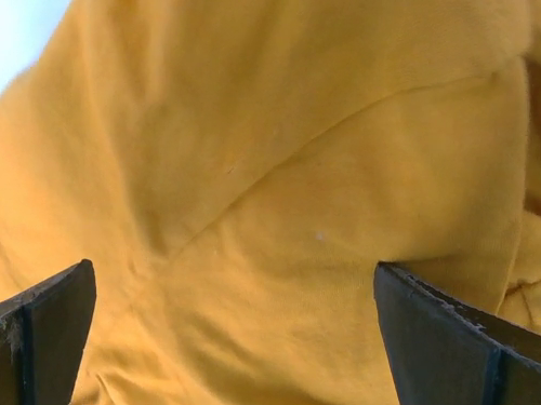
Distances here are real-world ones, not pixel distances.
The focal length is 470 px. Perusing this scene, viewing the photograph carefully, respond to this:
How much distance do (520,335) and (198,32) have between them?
10.9 cm

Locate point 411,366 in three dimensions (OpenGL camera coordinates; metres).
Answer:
(0.036, -0.042, -0.120)

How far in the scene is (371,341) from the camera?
0.497 ft

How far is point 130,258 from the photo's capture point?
0.543 feet

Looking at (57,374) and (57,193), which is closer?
(57,374)

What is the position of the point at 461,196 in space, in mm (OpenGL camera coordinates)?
(51, 2, -128)

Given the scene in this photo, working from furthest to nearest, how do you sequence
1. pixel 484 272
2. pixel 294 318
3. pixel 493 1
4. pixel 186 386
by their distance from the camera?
pixel 186 386, pixel 294 318, pixel 484 272, pixel 493 1

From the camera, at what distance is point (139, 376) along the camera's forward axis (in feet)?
0.609

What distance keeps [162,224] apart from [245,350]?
2.06 inches

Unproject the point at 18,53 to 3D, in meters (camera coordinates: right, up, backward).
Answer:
(-0.089, 0.053, -0.161)

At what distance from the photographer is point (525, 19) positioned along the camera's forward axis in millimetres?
113

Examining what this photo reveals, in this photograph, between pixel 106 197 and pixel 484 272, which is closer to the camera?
pixel 484 272

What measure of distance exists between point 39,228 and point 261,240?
9.4 cm

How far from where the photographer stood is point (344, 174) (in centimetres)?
13.7

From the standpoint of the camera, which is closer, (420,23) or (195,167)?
(420,23)

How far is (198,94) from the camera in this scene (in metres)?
0.139

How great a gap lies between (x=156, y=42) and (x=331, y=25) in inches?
2.00

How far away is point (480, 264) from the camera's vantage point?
0.438ft

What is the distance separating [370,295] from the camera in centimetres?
14.8

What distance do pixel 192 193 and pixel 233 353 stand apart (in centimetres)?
5.9

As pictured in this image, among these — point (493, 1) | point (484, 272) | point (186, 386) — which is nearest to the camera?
point (493, 1)

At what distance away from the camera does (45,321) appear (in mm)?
106

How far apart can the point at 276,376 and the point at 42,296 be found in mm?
87
